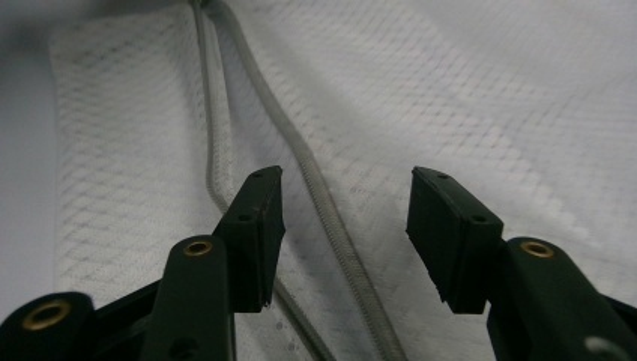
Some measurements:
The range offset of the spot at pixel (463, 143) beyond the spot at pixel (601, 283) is 1.4 inches.
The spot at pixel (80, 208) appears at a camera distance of 5.0 inches.
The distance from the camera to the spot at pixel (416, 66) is 7.1 inches.
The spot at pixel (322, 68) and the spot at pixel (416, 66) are 2.1 inches apart.
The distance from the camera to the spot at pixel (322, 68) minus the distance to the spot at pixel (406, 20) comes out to -1.0 inches.
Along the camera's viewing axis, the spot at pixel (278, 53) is 6.8 inches out.
